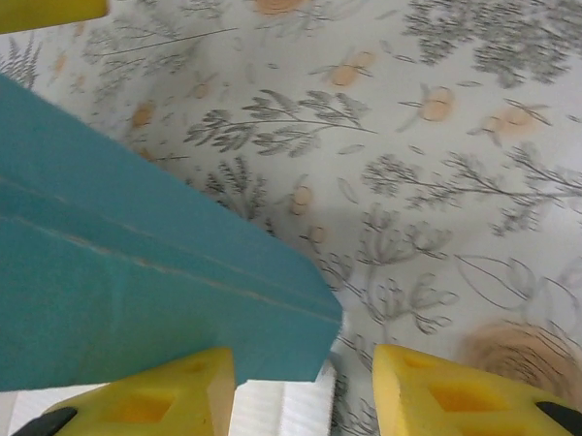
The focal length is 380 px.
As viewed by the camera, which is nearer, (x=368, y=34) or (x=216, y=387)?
(x=216, y=387)

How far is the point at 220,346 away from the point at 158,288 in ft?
0.093

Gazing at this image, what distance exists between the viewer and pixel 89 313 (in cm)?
6.4

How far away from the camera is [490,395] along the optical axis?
0.067 meters

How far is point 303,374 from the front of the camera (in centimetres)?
13.4

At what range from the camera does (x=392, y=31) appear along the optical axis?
0.170m

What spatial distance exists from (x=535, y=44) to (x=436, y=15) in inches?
1.67

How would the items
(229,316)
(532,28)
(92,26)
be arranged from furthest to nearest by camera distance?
(92,26) > (532,28) > (229,316)

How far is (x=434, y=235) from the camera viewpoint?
0.141m

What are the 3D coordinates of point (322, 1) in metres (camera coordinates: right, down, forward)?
(0.016, -0.111, 0.193)

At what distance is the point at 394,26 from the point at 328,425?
0.564ft

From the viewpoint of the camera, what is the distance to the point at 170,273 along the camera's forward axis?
75 millimetres

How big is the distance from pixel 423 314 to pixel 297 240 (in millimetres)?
61

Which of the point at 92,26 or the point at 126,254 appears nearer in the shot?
the point at 126,254

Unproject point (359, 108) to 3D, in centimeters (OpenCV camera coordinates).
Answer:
(3.1, -4.9, 16.9)

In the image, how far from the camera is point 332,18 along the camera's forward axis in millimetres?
188

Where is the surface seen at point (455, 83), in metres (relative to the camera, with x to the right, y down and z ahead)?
(0.066, -0.054, 0.150)

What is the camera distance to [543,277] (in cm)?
12.2

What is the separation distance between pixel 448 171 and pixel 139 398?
4.98 inches

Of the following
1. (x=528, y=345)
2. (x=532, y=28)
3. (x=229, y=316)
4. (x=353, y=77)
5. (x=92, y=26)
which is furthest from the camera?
(x=92, y=26)

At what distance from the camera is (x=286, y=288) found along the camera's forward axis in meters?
0.112

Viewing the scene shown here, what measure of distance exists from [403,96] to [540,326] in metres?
0.101

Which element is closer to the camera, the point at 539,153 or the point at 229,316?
the point at 229,316
